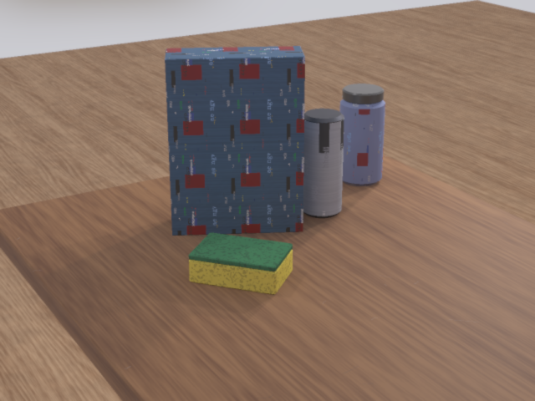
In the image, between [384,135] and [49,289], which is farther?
[384,135]

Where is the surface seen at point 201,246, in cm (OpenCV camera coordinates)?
(-7.4, 5.2, 107.2)

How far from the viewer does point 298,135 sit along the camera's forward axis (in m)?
1.15

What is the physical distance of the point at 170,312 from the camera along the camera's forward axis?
1.00 metres

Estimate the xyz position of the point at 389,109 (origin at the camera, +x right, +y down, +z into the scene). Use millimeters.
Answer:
(580, -437, 4573)

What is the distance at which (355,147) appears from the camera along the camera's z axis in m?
1.31

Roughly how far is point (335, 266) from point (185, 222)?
20.0 cm

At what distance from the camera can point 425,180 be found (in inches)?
53.72

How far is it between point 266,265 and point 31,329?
5.690 feet

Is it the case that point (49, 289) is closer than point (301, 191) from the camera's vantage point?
Yes

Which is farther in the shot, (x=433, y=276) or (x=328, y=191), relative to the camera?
(x=328, y=191)

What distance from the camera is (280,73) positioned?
1117 mm

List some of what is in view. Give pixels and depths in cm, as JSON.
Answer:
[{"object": "can", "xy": [323, 162], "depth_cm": 120.2}, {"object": "sponge", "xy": [241, 263], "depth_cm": 103.5}]

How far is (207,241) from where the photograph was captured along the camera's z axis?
1087 millimetres

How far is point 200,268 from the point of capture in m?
1.05

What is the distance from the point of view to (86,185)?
3.64 metres

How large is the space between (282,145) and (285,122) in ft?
0.10

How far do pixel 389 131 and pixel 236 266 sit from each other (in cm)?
328.1
